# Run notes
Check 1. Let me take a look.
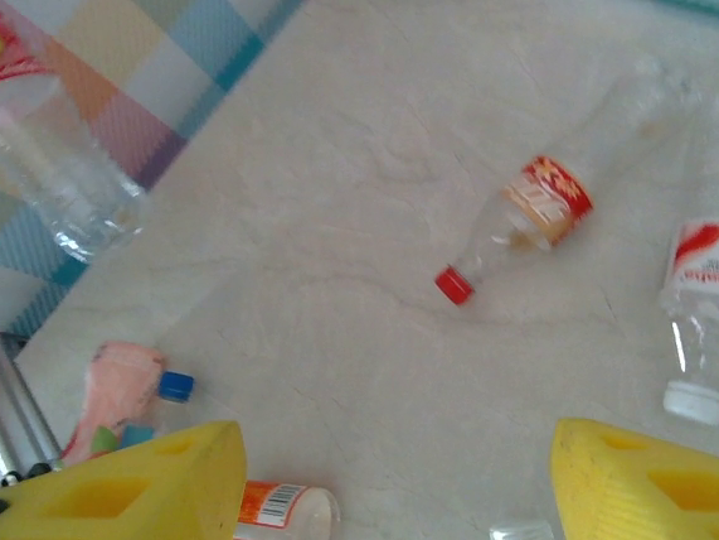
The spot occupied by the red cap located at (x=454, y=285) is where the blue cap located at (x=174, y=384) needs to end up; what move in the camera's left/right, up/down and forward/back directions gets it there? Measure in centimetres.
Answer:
right 25.0 centimetres, up 9.6 centimetres, back 7.5 centimetres
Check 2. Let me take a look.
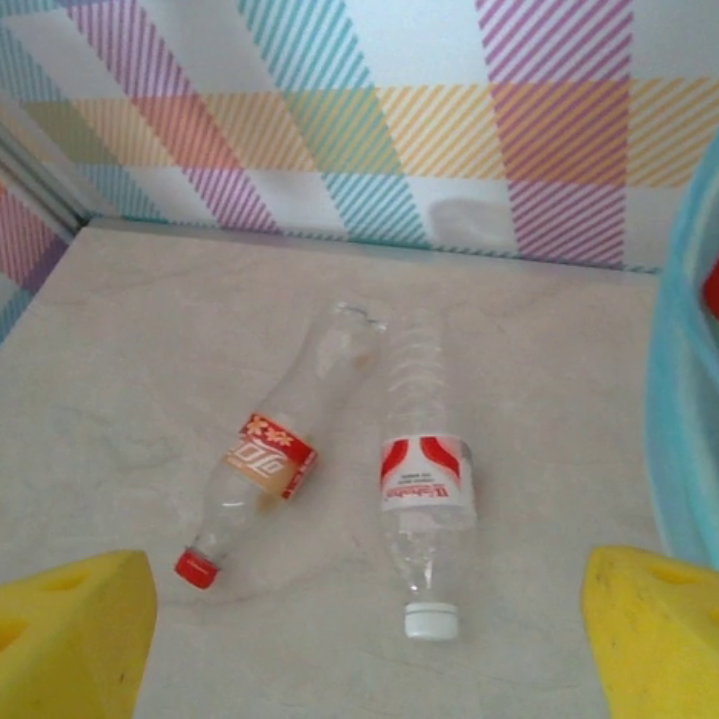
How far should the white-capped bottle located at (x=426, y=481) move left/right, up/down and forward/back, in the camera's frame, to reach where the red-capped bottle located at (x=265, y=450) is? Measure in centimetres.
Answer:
left 11.1 centimetres, up 1.0 centimetres, forward 5.6 centimetres
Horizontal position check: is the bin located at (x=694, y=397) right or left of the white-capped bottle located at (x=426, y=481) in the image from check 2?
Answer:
right
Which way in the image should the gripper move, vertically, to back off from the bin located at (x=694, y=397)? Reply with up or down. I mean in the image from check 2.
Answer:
down
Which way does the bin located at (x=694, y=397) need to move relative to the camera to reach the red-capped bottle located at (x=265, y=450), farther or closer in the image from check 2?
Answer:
farther
